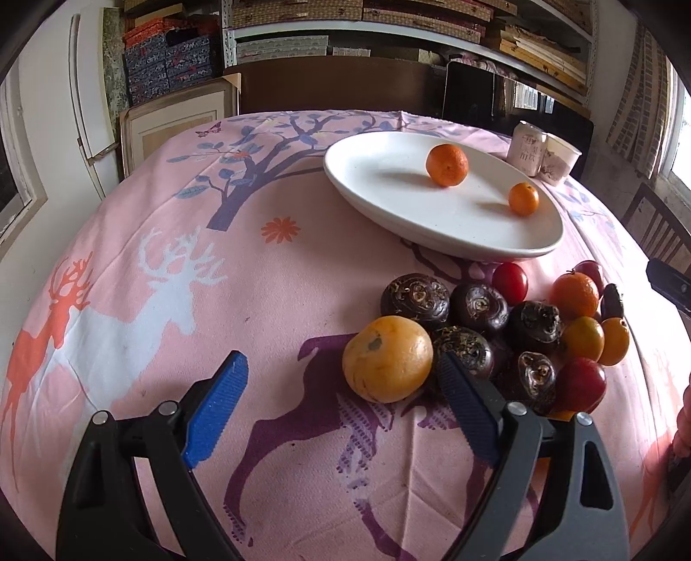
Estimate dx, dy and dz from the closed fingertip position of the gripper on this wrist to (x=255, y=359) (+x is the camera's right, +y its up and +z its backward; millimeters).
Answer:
(-47, -7, -7)

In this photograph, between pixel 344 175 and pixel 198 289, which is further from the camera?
pixel 344 175

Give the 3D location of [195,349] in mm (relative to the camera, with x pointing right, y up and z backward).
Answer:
(-87, -39, -137)

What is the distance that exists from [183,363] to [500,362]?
0.191 meters

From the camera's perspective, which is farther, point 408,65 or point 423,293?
point 408,65

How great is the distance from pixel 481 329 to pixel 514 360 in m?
0.028

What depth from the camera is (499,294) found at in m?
0.150

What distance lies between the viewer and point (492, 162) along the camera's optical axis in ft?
0.954

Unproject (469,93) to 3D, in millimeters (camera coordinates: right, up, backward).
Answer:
(1233, 1838, -1855)

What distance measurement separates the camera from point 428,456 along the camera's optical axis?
105 millimetres

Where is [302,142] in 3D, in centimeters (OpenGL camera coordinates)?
(-5.9, 21.0, -35.1)

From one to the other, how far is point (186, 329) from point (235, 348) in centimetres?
3.8

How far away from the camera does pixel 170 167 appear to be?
299 mm

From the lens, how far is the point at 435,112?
939 mm

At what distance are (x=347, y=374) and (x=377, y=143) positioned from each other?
28.7cm

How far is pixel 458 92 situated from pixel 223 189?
9.086ft

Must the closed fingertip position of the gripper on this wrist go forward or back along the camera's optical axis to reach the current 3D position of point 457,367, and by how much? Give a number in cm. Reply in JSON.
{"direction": "back", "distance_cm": 3.7}

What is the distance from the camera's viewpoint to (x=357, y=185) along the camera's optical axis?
0.818 ft

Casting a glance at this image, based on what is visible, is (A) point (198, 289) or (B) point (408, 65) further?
(B) point (408, 65)

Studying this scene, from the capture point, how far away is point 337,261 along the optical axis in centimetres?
18.9

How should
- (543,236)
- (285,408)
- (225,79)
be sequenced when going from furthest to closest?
(225,79), (543,236), (285,408)

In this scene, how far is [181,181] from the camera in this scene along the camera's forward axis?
27.2 cm

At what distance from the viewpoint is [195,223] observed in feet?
0.711

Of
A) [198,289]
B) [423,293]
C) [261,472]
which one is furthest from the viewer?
[198,289]

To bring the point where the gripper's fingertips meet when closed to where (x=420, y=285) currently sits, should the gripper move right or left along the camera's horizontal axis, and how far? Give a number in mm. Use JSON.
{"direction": "right", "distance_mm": 46}

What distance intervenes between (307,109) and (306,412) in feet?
3.769

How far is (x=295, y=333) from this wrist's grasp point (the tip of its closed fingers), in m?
0.033
